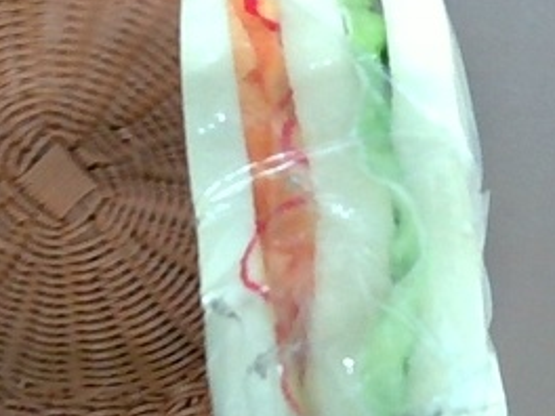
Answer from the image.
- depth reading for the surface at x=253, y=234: 4.5 inches
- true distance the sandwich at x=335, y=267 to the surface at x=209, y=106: 1.2 inches
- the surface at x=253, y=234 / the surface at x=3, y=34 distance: 11.7 inches
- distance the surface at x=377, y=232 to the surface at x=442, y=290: 0.5 inches
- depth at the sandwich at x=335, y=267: 4.4 inches
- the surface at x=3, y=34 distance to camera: 14.8 inches
